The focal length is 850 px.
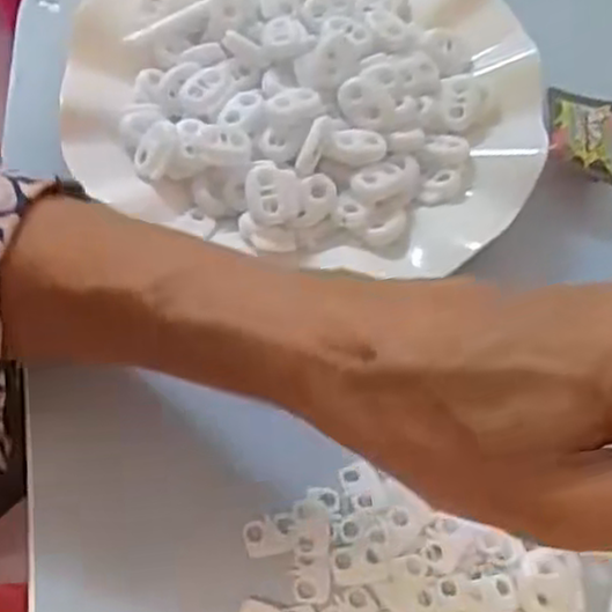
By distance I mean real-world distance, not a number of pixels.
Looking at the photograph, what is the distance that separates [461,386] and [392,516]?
103 millimetres

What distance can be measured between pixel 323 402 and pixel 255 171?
12.7 cm

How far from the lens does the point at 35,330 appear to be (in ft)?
0.829

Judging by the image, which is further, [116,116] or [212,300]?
[116,116]

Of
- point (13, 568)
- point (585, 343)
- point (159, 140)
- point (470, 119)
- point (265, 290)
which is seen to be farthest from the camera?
point (13, 568)

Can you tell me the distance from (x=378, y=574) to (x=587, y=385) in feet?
0.380

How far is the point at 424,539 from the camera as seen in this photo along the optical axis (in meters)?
0.278

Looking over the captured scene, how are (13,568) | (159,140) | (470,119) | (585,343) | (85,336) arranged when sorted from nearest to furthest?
(585,343) → (85,336) → (159,140) → (470,119) → (13,568)

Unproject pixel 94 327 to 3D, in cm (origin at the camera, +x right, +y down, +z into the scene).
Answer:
(-6.2, 0.6, 24.2)

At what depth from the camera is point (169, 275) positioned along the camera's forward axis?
8.84 inches

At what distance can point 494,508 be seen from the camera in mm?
195

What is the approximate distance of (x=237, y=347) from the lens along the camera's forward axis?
217 millimetres

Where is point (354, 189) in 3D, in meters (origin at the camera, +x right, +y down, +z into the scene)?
(0.017, -0.043, 0.315)

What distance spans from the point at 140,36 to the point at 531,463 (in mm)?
236

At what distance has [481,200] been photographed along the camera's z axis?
0.327m

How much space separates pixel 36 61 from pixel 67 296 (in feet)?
0.514

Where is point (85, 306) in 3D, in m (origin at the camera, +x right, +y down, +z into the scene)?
(-0.062, 0.000, 0.235)

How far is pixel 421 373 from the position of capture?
192mm

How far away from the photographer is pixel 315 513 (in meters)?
0.277

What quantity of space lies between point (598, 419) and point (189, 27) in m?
0.235

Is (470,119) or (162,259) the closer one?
(162,259)

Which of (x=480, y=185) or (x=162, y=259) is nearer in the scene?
(x=162, y=259)

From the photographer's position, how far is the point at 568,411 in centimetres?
18.6
